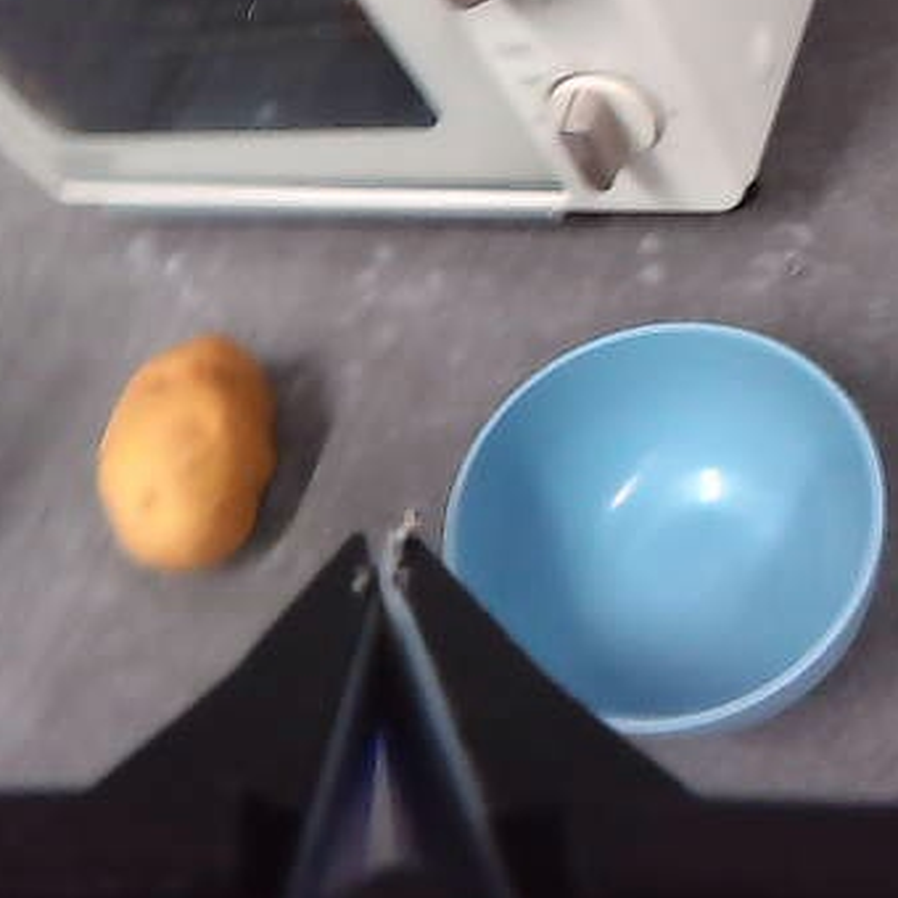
Could you tell me the width of the potato? Reply in plain English. roughly 6.5 cm
Distance from the blue bowl near <664, 521> to the potato near <188, 437>? Reply in plain English. I get 17.1 cm.
